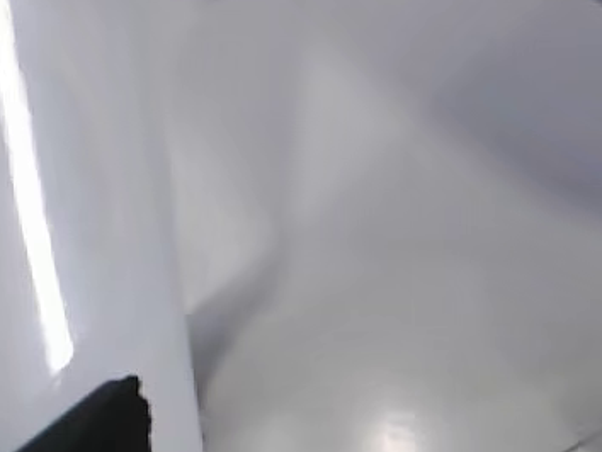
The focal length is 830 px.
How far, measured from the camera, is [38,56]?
5.79 inches

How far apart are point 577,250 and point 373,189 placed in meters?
0.026

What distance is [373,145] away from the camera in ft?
0.336

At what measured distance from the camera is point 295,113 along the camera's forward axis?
10.4 centimetres

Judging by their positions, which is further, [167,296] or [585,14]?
[167,296]

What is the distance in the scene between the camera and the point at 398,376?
11.2 cm

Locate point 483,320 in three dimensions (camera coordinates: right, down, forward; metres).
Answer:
(0.024, 0.012, 0.106)

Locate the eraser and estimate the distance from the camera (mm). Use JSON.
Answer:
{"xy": [422, 272], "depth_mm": 106}

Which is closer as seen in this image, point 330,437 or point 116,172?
point 330,437

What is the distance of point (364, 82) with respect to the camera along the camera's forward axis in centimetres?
10.1

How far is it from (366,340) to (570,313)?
2.7cm

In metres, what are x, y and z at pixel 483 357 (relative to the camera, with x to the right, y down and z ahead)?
(0.024, 0.017, 0.108)

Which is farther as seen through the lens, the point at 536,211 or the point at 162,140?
the point at 162,140

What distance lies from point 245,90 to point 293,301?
0.028 meters

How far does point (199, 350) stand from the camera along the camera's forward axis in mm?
120

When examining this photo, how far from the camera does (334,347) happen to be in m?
0.113

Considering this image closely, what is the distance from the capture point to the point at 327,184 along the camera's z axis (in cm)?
10.5

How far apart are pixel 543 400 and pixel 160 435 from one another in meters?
0.093
